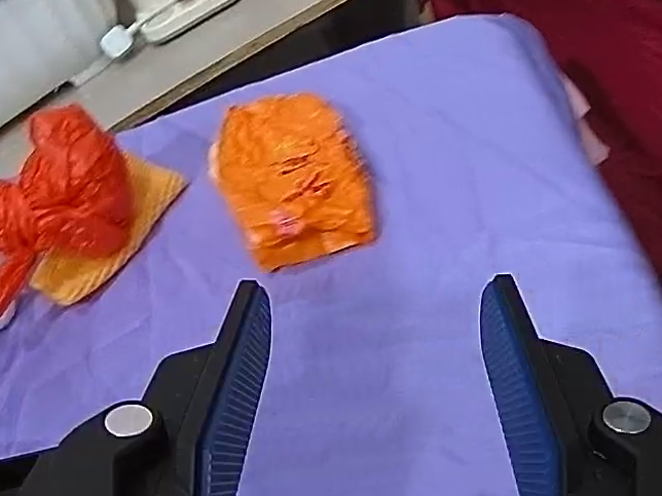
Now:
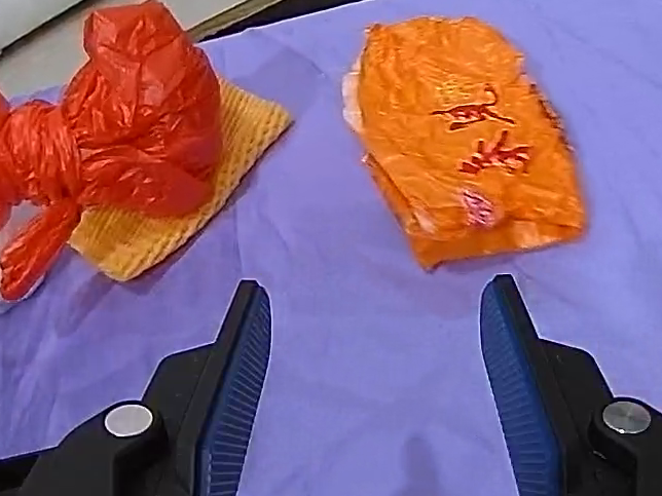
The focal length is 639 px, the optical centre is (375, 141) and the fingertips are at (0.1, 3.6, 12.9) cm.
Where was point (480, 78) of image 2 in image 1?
[308, 136]
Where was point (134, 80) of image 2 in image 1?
[65, 160]
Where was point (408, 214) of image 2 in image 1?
[248, 234]
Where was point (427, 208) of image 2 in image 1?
[252, 228]
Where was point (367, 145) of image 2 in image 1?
[221, 191]
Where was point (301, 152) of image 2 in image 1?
[192, 204]
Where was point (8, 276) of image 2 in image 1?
out of view
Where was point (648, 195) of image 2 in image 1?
[432, 205]
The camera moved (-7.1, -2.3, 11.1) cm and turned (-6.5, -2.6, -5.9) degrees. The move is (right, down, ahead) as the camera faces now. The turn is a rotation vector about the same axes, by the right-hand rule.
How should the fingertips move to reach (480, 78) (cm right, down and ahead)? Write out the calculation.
In image 1: (308, 136)
Lens distortion: small
Corrected for the turn = (308, 136) rotated by (6.5, 2.6, 5.9) degrees = (341, 58)
Disparity in x = 341 - 480 = -139 px
Pixels from centre = 341 - 375 = -34 px
Depth = (focal length * move right - pixels from centre * move ahead) / disparity = (639 * (-7.1) - (-34) * 11.1) / (-139) = (-4536.9 - (-377.4)) / (-139) = -4159.5 / (-139) = 29.9 cm
Right of the camera = (x - centre x) * depth / focal length = (480 - 375) * 29.9 / 639 = 4.9 cm
Down from the camera = (y - centre y) * depth / focal length = (78 - 141) * 29.9 / 639 = -2.9 cm
Offset = (right, down, depth) - fingertips = (4.9, -2.9, 29.9) - (0.1, 3.6, 12.9) = (4.8, -6.5, 17.0) cm
Would the fingertips close on that exact spot? no
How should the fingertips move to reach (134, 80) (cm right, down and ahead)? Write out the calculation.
In image 1: (65, 160)
Lens distortion: too large to triangulate
Estimated depth ≈ 26.8 cm
Right of the camera ≈ -10.7 cm
Down from the camera ≈ -2.7 cm
Offset = (right, down, depth) - fingertips = (-10.7, -2.7, 26.8) - (0.1, 3.6, 12.9) = (-10.8, -6.3, 13.9) cm
Would the fingertips close on that exact spot? no
